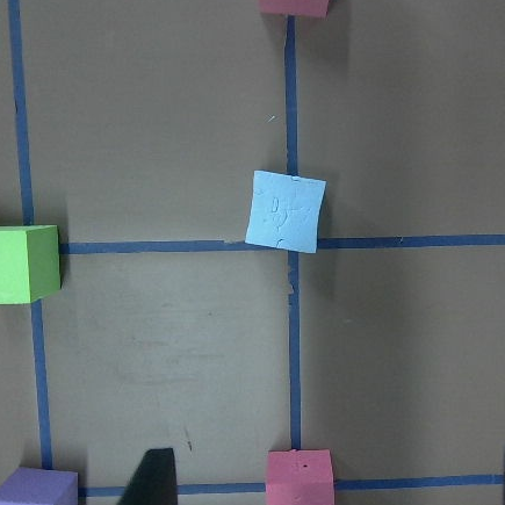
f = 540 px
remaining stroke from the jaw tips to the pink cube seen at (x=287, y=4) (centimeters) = 31.7
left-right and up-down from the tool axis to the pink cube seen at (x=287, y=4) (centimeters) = left by 2.1, then up by 24.0
